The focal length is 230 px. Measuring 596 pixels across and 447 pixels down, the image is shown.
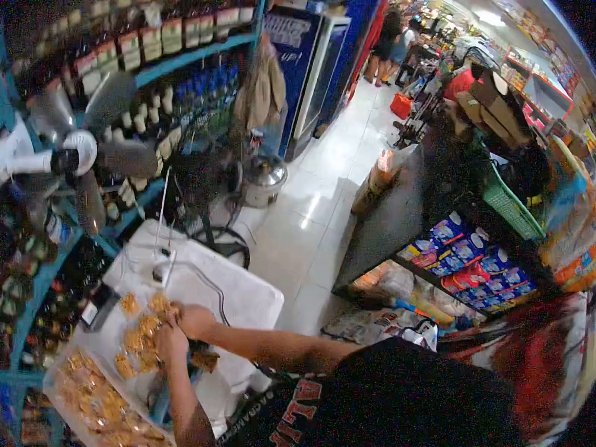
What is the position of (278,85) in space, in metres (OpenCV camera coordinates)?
(-0.092, -0.739, 1.061)

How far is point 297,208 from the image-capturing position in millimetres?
1609

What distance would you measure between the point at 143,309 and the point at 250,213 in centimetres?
100.8

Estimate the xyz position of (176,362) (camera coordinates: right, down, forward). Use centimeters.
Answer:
(-21.4, 25.1, 31.2)

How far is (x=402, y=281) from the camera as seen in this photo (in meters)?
1.066

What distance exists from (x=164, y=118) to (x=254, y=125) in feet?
1.445

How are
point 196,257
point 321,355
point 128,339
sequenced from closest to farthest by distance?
point 321,355, point 128,339, point 196,257

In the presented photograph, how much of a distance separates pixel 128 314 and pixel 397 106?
347.2cm

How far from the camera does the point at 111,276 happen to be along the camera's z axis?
1.445ft

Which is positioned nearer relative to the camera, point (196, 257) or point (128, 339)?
point (128, 339)

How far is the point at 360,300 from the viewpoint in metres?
1.143

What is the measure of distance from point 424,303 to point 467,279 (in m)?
0.384

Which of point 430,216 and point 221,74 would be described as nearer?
point 430,216

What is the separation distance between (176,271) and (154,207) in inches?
18.38

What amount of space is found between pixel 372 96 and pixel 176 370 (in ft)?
12.398

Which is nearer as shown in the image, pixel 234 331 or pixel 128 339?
pixel 234 331

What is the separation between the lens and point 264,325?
533 millimetres

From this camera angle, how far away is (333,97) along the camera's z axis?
1.691m

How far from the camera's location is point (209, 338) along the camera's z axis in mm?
342

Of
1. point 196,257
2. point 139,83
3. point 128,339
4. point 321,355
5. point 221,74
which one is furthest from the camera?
point 221,74

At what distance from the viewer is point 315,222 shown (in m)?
1.577

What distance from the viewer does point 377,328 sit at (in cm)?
81.5

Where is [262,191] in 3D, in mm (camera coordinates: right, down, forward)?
(-221, -200, 1407)
